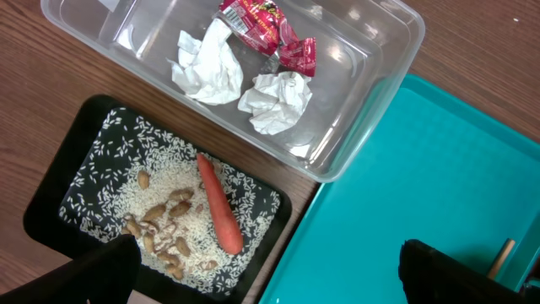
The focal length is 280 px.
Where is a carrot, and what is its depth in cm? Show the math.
Pixel: (225, 225)
Endpoints: (202, 155), (235, 253)
Apparent span = sqrt((235 - 202)^2 + (253 - 155)^2) = 103 px
True span ≈ 12.6 cm
Depth = focal length * true span / apparent span = 280 * 12.6 / 103 = 34.3 cm
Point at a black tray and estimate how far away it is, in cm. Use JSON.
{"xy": [59, 235], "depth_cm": 34.4}
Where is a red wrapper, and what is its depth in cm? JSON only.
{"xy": [254, 17], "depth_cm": 31.7}
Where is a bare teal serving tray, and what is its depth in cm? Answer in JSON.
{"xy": [437, 185], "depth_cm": 36.8}
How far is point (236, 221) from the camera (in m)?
0.34
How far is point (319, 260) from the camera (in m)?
0.36
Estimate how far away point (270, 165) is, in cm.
35.8
